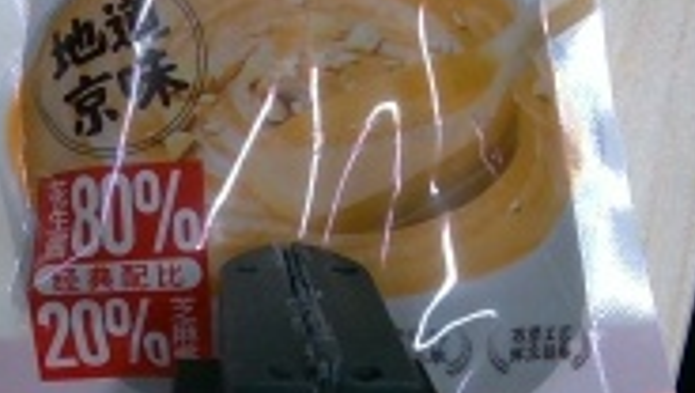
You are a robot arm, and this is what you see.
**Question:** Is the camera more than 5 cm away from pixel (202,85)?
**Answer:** yes

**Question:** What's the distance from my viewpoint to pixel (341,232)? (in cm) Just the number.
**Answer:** 10

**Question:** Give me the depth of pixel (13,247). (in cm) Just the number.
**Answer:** 10

